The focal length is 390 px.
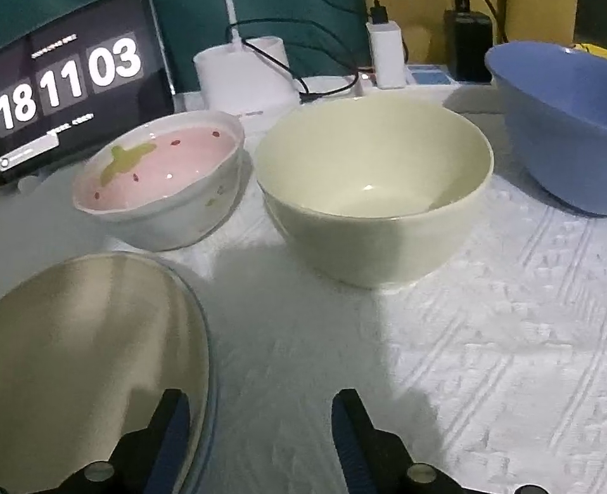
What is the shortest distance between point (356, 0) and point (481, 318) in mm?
368

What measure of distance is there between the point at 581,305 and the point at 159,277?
0.225m

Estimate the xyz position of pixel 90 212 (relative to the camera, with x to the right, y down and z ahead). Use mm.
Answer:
(-121, -23, 200)

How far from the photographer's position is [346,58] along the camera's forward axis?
40.9cm

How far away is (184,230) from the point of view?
0.738 feet

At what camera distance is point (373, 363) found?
17.2 centimetres

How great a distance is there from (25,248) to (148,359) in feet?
0.700

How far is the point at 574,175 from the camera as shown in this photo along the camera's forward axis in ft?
0.621

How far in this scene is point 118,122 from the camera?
370 millimetres

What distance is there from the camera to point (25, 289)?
19.7 centimetres

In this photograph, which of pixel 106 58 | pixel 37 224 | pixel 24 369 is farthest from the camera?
pixel 106 58

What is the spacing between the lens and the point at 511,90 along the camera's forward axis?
7.52 inches

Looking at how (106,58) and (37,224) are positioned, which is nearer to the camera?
(37,224)

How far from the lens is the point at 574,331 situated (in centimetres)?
16.3

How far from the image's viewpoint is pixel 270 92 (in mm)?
367

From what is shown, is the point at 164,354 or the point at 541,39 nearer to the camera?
the point at 164,354

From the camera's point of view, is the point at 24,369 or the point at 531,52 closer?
the point at 24,369

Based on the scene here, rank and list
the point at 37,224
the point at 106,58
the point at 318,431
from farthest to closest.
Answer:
the point at 106,58
the point at 37,224
the point at 318,431

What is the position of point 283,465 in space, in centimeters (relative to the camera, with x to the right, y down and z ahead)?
(-0.7, 8.9, 14.2)

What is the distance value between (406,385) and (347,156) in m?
0.141

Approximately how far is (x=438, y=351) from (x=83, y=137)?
1.307 feet

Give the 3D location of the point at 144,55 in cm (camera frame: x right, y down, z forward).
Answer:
(-16.3, -21.1, 35.7)

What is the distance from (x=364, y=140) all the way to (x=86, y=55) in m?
0.331
